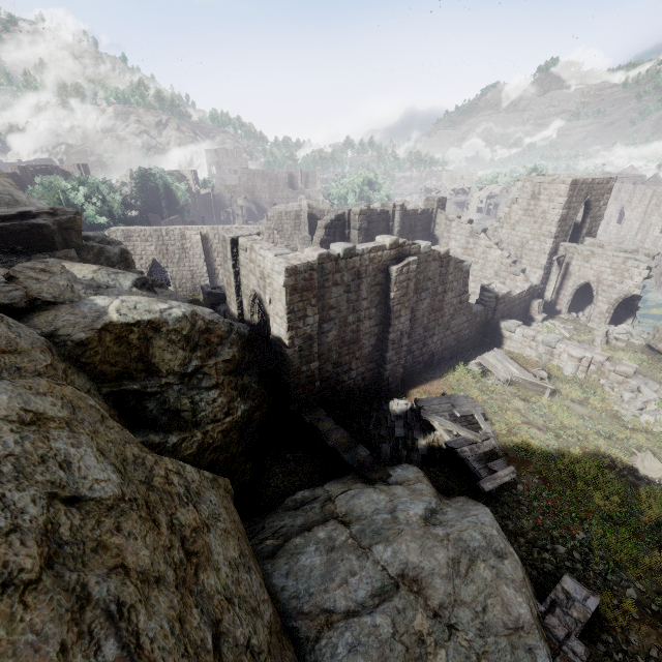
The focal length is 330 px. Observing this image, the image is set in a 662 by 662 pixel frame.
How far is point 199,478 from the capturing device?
6.98m

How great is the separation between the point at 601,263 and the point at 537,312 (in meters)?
6.03

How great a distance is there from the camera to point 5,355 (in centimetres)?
578

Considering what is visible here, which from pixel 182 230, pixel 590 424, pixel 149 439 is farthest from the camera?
pixel 182 230

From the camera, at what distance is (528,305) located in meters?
23.6

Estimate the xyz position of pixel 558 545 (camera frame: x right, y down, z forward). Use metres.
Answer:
(6.50, 6.14, 9.48)

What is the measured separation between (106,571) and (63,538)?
0.63 m

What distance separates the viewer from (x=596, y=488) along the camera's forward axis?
11.1 metres

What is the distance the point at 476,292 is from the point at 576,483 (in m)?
17.7

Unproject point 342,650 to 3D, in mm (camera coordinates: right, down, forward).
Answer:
(232, 6225, 6457)

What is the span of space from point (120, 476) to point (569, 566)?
36.8 feet

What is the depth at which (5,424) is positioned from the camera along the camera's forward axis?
4.01 metres

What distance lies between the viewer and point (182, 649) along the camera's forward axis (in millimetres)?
3984

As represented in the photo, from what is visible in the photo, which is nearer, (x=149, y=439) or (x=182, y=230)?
(x=149, y=439)

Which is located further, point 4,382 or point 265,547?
point 265,547

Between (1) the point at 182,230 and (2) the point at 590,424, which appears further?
(1) the point at 182,230

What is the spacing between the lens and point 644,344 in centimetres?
2119

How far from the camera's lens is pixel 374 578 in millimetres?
7414

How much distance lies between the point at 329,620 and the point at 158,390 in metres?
6.41

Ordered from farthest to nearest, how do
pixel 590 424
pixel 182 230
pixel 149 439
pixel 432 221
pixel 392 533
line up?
pixel 182 230
pixel 432 221
pixel 590 424
pixel 392 533
pixel 149 439

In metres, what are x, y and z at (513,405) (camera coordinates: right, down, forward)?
(8.54, 3.51, 15.48)

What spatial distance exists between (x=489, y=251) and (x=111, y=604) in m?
27.2

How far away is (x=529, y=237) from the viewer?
2689 cm
